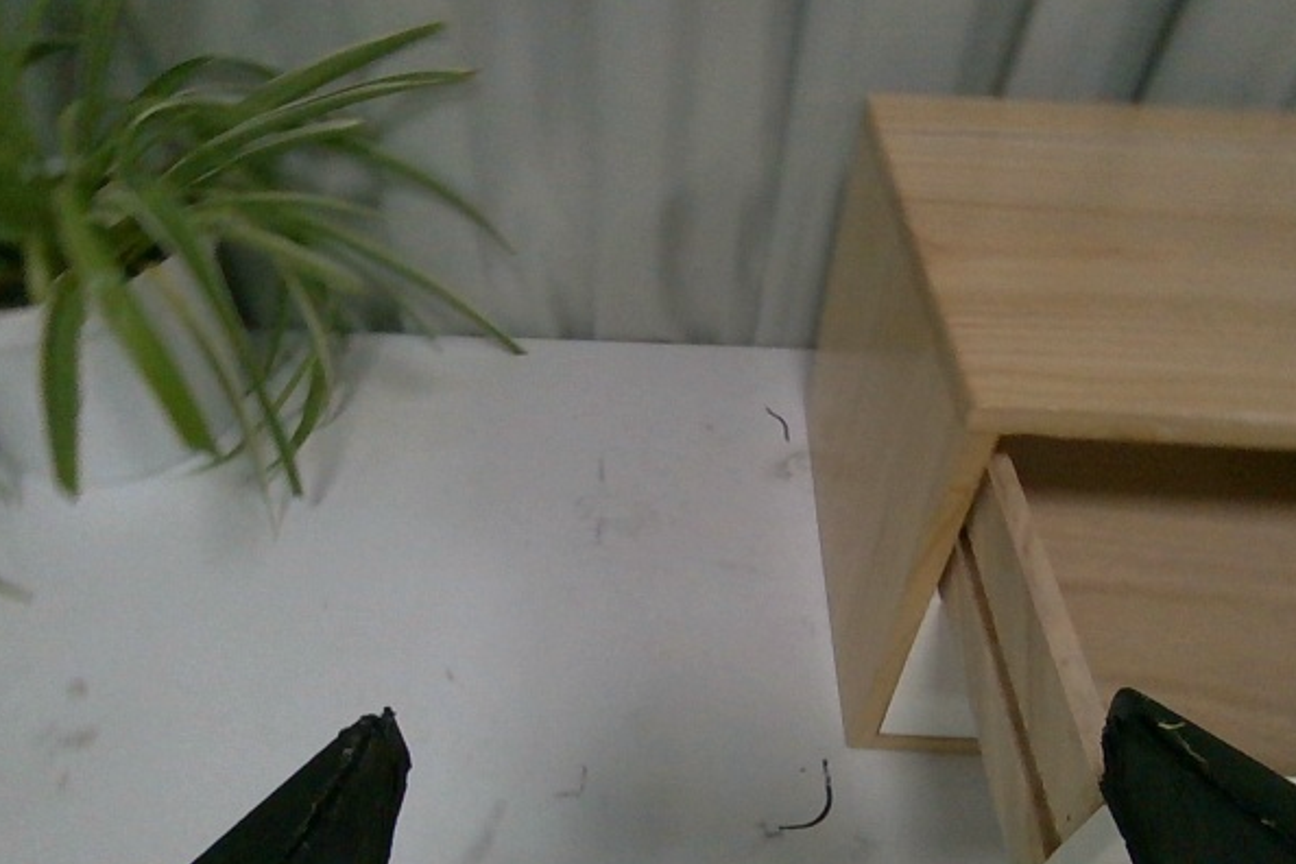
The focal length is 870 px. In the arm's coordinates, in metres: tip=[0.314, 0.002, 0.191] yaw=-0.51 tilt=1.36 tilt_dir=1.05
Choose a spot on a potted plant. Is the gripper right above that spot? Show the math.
Potted plant: pixel (99, 214)
Going straight down, the gripper lands: below the picture
Offset right in the picture ≈ -0.261 m
Offset up in the picture ≈ 0.329 m
Picture right, in the arm's axes = (cos(yaw), sin(yaw)) = (cos(-0.51), sin(-0.51)) = (0.873, -0.488)
Picture up, in the arm's axes = (-sin(yaw), cos(yaw)) = (0.488, 0.873)
Move = offset right × picture right + offset up × picture up = -0.261 × (0.873, -0.488) + 0.329 × (0.488, 0.873) = (-0.067, 0.415) m
New position = tip + move = (0.314, 0.002) + (-0.067, 0.415) = (0.247, 0.417) m
Length of the move = √((-0.067)² + 0.415²) = 0.420 m
Lined up (within 0.02 m)? 0.420 ≥ 0.02, so no
